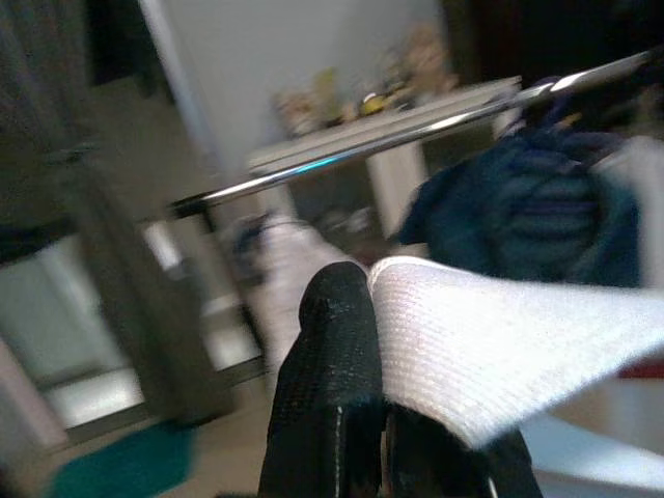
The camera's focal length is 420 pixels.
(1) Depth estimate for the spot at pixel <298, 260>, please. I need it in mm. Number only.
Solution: 528
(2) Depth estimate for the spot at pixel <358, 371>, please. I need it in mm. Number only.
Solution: 60
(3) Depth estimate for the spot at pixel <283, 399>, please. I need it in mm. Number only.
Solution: 61
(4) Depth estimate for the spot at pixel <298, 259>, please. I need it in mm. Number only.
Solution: 528
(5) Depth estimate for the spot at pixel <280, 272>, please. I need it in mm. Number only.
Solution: 535
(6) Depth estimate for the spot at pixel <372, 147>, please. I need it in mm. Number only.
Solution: 542
